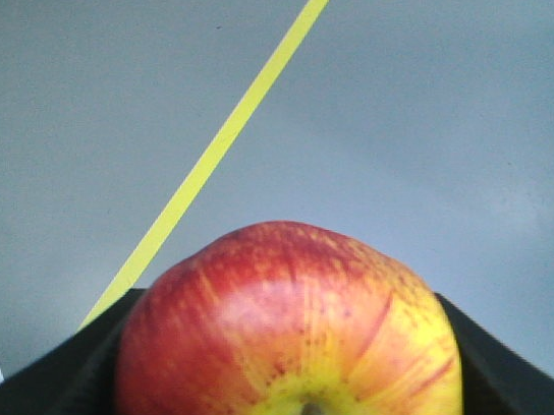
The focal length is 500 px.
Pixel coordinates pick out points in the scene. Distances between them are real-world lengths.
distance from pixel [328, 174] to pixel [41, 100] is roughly 96 cm
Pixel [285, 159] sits 137 cm from the camera.
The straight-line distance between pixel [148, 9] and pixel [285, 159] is 78 cm.
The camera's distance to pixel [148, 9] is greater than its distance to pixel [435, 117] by 37 cm.
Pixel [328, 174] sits 133 cm from the camera.
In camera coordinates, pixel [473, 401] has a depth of 9 cm.
